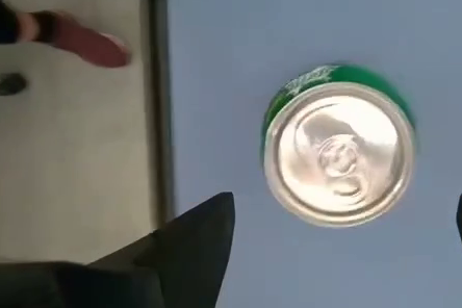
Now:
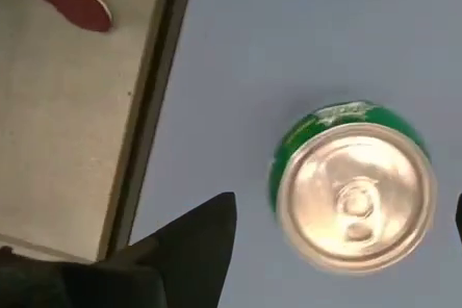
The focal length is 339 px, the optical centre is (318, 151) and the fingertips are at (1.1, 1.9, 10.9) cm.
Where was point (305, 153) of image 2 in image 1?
[282, 121]
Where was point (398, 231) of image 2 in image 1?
[384, 181]
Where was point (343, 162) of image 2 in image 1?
[319, 124]
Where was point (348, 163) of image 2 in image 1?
[323, 124]
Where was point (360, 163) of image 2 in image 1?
[335, 122]
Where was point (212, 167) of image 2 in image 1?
[228, 162]
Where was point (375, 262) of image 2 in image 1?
[367, 214]
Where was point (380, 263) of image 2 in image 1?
[372, 214]
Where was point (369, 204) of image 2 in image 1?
[351, 159]
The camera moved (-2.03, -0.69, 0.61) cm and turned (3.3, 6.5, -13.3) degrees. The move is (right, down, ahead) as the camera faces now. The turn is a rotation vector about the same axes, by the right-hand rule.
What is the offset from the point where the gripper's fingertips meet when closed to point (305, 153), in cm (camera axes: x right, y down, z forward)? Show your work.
Match in image 1: (282, 121)
Lens distortion: small
With the camera's turn undone = (282, 121) rotated by (-3.3, -6.5, 13.3) degrees = (249, 128)
Parallax in x = 249 - 305 = -56 px
Pixels from centre = 249 - 318 = -69 px
Depth = (focal length * move right - pixels from centre * move ahead) / parallax = (339 * (-2.03) - (-69) * 0.61) / (-56) = (-688.17 - (-42.09)) / (-56) = -646.08 / (-56) = 11.5 cm
Right of the camera = (x - centre x) * depth / focal length = (305 - 318) * 11.5 / 339 = -0.4 cm
Down from the camera = (y - centre y) * depth / focal length = (153 - 151) * 11.5 / 339 = 0.1 cm
Offset = (right, down, depth) - fingertips = (-0.4, 0.1, 11.5) - (1.1, 1.9, 10.9) = (-1.5, -1.8, 0.6) cm
Is that point where the fingertips would close? maybe
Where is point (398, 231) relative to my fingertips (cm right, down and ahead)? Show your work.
Match in image 1: (384, 181)
Lens distortion: small
With the camera's turn undone = (384, 181) rotated by (-3.3, -6.5, 13.3) degrees = (335, 210)
Parallax in x = 335 - 398 = -63 px
Pixels from centre = 335 - 318 = 17 px
Depth = (focal length * move right - pixels from centre * move ahead) / parallax = (339 * (-2.03) - 17 * 0.61) / (-63) = (-688.17 - 10.37) / (-63) = -698.54 / (-63) = 11.1 cm
Right of the camera = (x - centre x) * depth / focal length = (398 - 318) * 11.1 / 339 = 2.6 cm
Down from the camera = (y - centre y) * depth / focal length = (231 - 151) * 11.1 / 339 = 2.6 cm
Offset = (right, down, depth) - fingertips = (2.6, 2.6, 11.1) - (1.1, 1.9, 10.9) = (1.5, 0.7, 0.2) cm
Is that point where the fingertips would close? yes
